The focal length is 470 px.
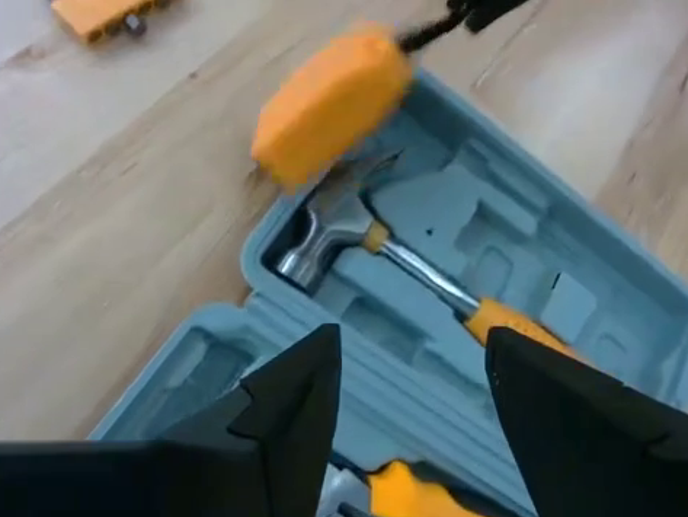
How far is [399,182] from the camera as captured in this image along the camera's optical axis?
198mm

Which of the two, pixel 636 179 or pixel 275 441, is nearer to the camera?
pixel 275 441

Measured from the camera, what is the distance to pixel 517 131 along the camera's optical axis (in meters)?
0.24

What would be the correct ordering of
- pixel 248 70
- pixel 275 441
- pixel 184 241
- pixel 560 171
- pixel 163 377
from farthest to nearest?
pixel 560 171, pixel 248 70, pixel 184 241, pixel 163 377, pixel 275 441

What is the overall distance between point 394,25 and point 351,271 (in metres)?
0.14

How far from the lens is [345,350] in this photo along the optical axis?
0.556 feet

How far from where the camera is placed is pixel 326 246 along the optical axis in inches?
7.16

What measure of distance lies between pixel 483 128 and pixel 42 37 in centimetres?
18.2

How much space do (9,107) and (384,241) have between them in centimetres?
14.9

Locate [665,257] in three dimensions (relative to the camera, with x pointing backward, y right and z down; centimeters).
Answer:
(-25.0, 18.1, -0.1)

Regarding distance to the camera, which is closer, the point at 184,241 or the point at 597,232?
the point at 184,241

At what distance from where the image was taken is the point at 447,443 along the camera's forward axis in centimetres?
17.4

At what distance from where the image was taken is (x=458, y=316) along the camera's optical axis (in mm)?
192

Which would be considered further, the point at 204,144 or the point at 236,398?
the point at 204,144

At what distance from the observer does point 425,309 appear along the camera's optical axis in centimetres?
18.8

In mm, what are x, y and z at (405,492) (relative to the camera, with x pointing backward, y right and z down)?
(-164, 22, 83)

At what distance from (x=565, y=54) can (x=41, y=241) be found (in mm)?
275

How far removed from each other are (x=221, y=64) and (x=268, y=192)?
6.0cm

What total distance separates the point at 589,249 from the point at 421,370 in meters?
0.11

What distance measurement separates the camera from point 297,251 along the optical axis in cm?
17.8

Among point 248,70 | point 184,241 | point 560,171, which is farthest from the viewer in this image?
point 560,171

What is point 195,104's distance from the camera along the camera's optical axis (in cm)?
20.2

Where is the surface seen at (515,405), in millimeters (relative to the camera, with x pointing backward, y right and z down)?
(-88, 33, 28)
